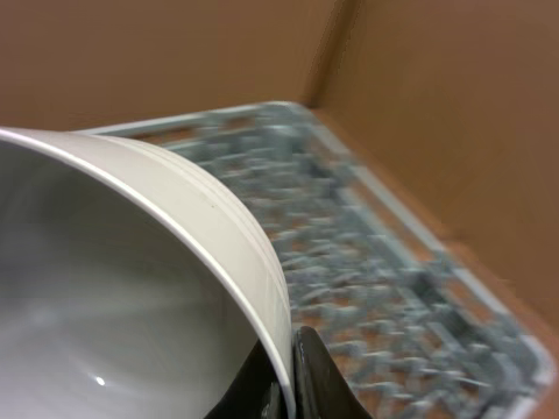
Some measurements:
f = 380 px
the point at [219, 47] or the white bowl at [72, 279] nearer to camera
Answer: The nearer one is the white bowl at [72, 279].
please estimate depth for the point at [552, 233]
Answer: It's about 51.7 centimetres away.
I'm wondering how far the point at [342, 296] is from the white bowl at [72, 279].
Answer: Roughly 36.4 centimetres.
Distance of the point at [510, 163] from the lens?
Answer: About 53.4 centimetres.
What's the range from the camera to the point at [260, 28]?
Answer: The camera is 57.2 centimetres from the point at [260, 28].
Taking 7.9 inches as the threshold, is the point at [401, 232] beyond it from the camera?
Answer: Yes.
